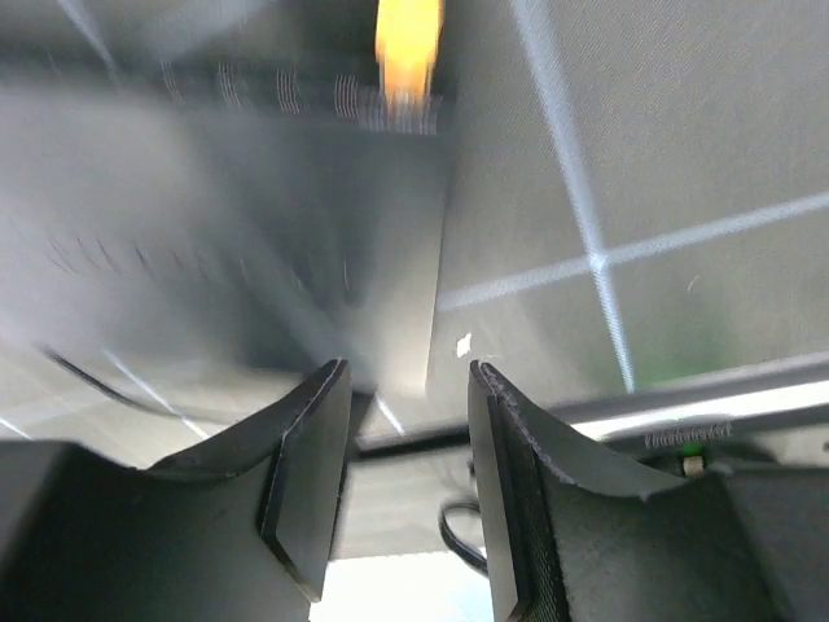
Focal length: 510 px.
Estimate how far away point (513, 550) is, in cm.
8.8
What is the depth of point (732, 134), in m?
0.13
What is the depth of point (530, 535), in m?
0.08
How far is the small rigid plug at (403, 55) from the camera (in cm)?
13.0
